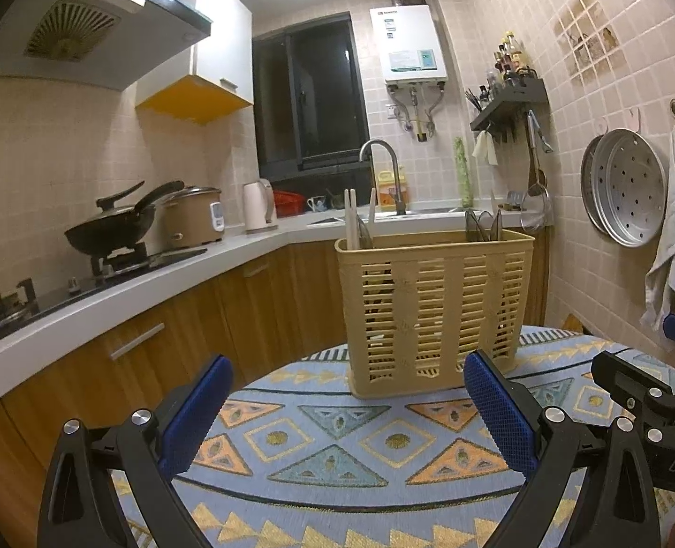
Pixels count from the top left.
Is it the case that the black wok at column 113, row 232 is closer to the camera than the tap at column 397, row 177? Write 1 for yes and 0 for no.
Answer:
1
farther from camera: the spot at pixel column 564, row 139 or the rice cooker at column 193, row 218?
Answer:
rice cooker at column 193, row 218
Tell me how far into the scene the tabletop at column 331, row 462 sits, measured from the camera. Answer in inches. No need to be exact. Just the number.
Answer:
8
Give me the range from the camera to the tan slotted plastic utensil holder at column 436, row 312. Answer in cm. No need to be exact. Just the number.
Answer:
24
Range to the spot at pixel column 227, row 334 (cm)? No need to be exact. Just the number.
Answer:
72
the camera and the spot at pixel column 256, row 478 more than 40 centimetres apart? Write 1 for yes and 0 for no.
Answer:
0
